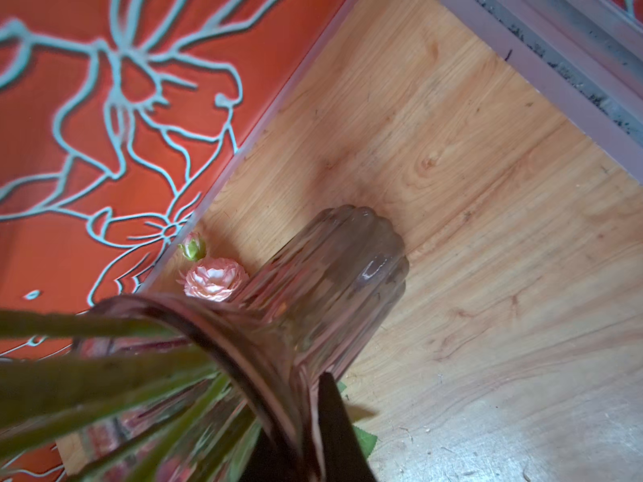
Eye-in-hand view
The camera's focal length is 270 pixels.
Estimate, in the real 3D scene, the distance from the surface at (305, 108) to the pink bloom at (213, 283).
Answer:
20.7 cm
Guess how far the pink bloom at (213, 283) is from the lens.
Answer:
30.0 cm
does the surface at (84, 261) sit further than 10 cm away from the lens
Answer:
yes
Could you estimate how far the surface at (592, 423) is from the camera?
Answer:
21.1 cm
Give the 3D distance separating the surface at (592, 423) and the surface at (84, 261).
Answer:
53.0 cm
